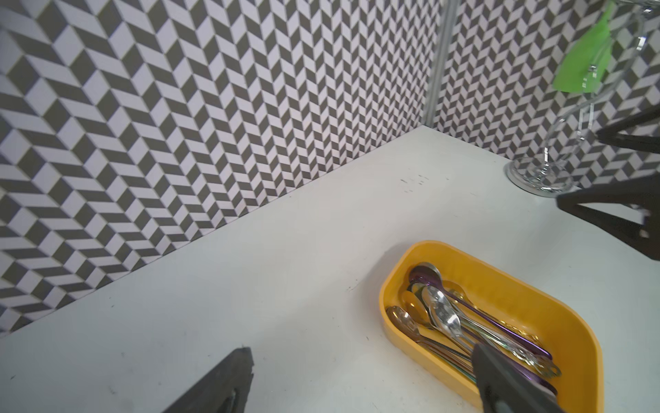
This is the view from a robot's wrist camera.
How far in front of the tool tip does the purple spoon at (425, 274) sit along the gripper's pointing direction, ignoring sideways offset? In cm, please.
Looks like 22.6 cm.
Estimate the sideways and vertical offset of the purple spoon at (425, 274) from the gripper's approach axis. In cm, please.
Go 12.7 cm right and 15.2 cm down.
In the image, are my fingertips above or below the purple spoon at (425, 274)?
The fingertips appear below the purple spoon at (425, 274) in the image.
